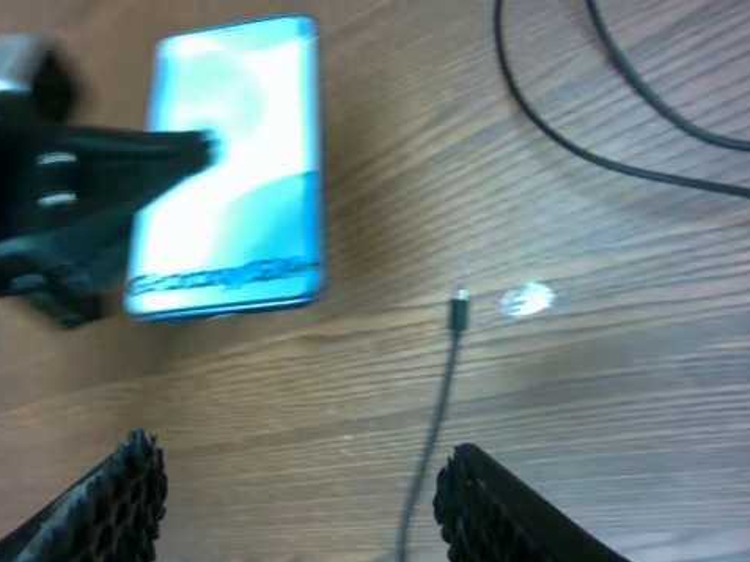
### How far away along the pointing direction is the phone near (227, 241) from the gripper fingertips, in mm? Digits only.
127

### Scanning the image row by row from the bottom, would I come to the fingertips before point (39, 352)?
yes

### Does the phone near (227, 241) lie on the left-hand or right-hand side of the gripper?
left

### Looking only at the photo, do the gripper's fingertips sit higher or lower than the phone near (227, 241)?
lower

